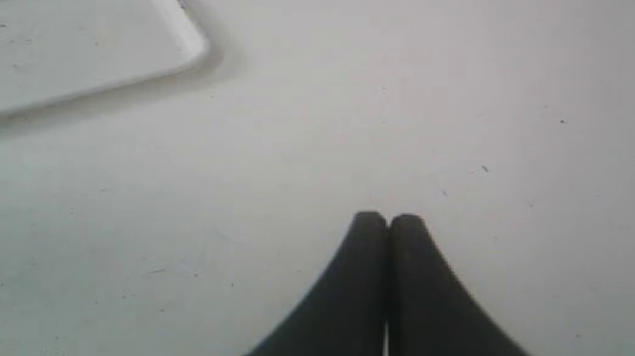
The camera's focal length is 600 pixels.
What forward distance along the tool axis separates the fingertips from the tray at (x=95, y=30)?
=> About 367 mm.
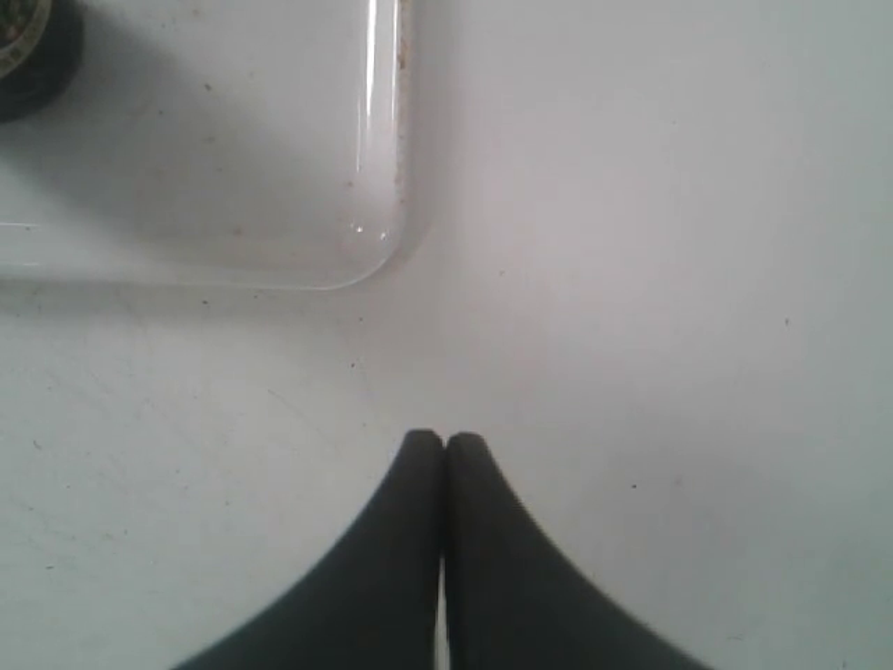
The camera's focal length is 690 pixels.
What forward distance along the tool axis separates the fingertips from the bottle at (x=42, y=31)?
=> About 125 mm.
